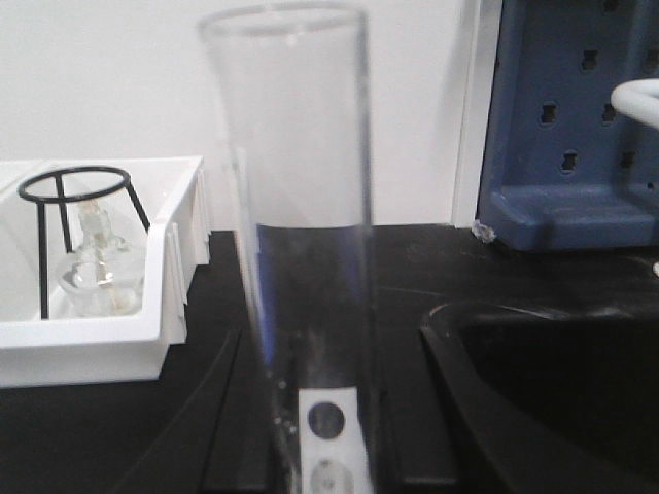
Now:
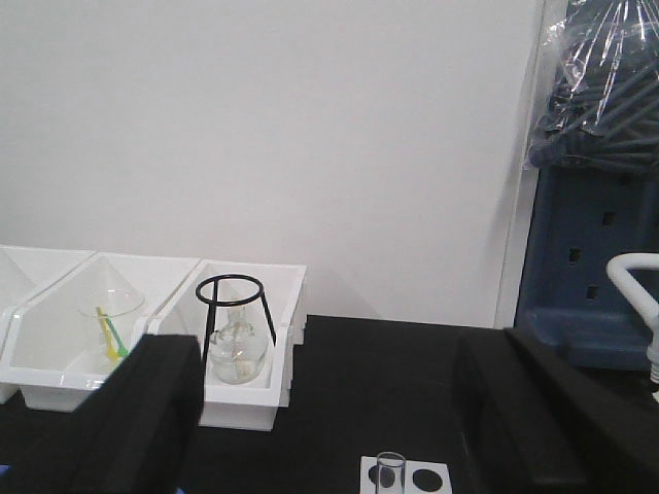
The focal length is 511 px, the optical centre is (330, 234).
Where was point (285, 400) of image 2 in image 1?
[178, 334]
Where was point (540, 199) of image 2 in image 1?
[505, 38]
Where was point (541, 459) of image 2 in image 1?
on the gripper
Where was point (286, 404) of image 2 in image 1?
[181, 340]
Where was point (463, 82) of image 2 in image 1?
out of view
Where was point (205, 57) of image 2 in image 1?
out of view
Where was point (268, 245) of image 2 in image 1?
[148, 138]
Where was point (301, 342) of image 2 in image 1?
[205, 261]
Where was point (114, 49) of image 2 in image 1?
out of view
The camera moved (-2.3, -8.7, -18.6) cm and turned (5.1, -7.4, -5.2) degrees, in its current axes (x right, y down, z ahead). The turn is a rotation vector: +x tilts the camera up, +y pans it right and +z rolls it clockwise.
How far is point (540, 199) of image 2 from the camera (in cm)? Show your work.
Same point in image 1: (505, 38)
Lens distortion: small
Corrected for the turn = (505, 38) rotated by (-5.1, 7.4, 5.2) degrees = (592, 99)
Disparity in y = 99 - 199 = -100 px
Pixels from centre = 99 - 234 = -135 px
Depth = (focal length * move down - pixels from centre * move ahead) / disparity = (511 * (-8.7) - (-135) * (-18.6)) / (-100) = (-4445.7 - 2511) / (-100) = -6956.7 / (-100) = 69.6 cm
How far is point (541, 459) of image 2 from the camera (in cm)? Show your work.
Same point in image 1: it moves with the camera, so can't triangulate
Estimated depth: about 7.3 cm
